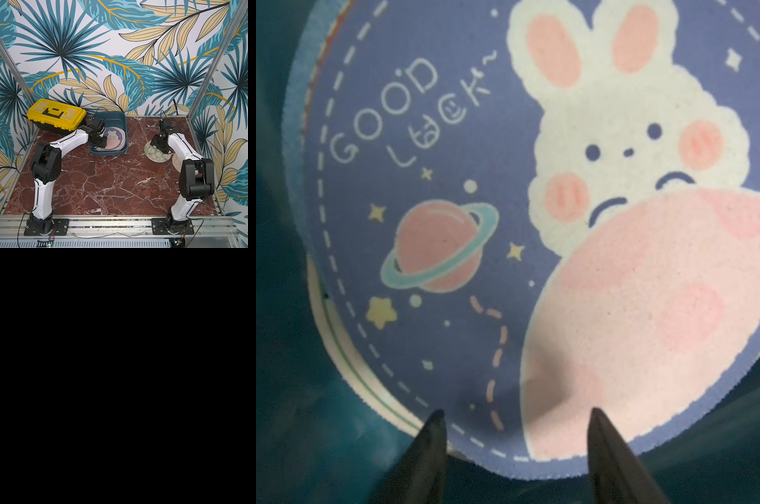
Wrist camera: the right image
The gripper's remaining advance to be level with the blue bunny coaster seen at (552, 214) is 3.4 cm.
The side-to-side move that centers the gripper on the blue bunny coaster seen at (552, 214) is 1.2 cm to the right.
